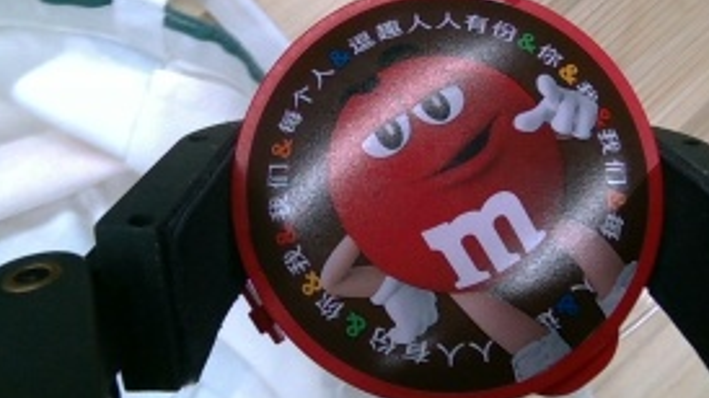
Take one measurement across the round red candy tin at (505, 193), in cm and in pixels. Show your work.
Actual size ≈ 5.9 cm
Edges: (234, 193), (661, 193)
Size in pixels = 661 - 234 = 427 px
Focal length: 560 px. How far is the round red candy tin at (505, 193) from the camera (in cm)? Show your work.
Depth = focal length · actual size / size in pixels = 560 · 5.9 / 427 = 7.7 cm
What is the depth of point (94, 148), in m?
0.28
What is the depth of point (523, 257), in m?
0.07
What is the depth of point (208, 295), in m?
0.08
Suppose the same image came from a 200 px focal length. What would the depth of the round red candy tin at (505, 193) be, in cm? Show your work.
Depth = focal length · actual size / size in pixels = 200 · 5.9 / 427 = 2.8 cm
